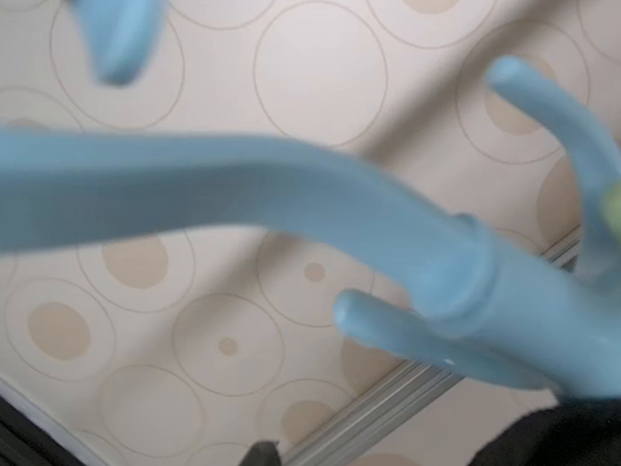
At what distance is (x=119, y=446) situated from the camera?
54.9 cm

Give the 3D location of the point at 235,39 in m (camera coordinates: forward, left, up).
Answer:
(0.377, 0.054, 0.137)

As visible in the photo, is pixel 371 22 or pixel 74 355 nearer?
pixel 371 22

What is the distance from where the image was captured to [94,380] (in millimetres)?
523

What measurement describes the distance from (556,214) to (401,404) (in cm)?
21.1

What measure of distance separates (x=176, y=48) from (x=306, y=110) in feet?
0.348

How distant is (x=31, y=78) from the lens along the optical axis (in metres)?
0.419

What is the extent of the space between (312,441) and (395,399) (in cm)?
9.9

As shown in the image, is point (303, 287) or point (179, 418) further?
point (179, 418)

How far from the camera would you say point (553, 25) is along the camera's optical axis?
0.327 m

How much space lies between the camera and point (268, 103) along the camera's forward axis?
390mm

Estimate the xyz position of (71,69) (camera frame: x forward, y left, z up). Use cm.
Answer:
(41.0, 18.1, 12.1)

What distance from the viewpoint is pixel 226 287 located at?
45.9 centimetres

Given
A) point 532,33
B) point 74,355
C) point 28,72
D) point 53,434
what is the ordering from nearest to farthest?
1. point 532,33
2. point 28,72
3. point 74,355
4. point 53,434

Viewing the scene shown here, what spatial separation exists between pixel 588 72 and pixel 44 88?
0.424 meters

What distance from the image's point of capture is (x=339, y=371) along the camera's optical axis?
0.476m

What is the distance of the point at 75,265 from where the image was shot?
477 millimetres

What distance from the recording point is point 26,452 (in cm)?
53.4

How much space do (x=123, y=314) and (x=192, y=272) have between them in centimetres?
7.9

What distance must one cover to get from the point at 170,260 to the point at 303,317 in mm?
124

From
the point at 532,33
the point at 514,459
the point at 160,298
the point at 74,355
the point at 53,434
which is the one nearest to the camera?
the point at 514,459

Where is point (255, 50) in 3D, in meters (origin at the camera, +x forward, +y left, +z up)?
(0.377, 0.039, 0.130)

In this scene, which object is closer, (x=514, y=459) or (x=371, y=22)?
(x=514, y=459)
